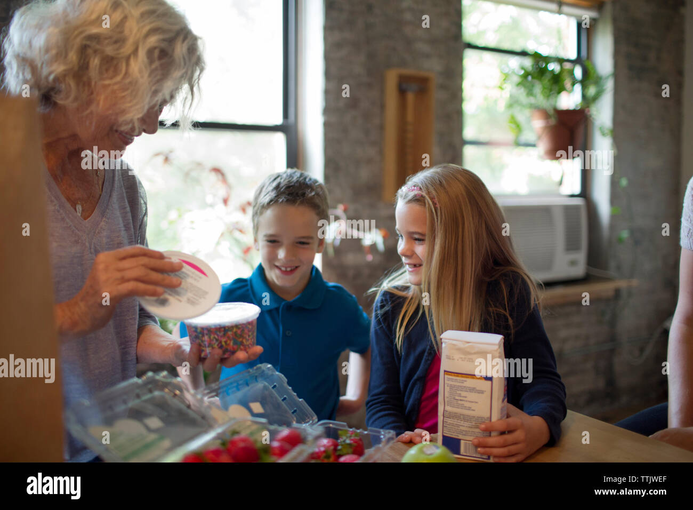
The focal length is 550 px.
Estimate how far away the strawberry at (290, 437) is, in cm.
86.0
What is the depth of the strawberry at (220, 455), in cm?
77.9
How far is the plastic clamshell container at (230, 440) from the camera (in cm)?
85.4
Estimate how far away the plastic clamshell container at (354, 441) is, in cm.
98.6
